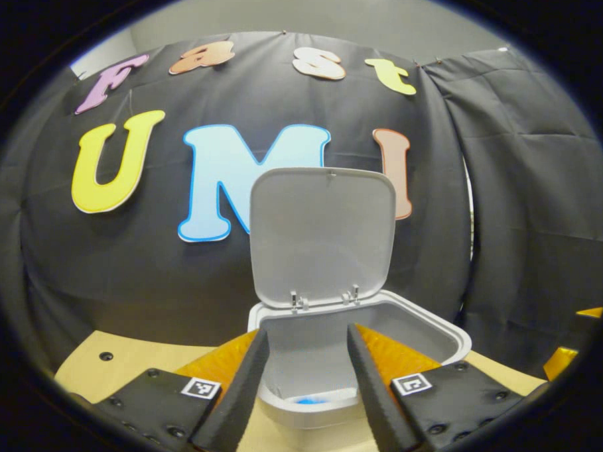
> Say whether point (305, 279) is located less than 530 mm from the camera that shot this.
yep
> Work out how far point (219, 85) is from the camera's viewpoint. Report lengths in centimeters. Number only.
48.1
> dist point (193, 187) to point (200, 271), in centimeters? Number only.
24.4
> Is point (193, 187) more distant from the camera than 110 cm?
nope
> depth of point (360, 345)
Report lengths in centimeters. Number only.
10.2
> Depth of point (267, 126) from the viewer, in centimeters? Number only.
52.7
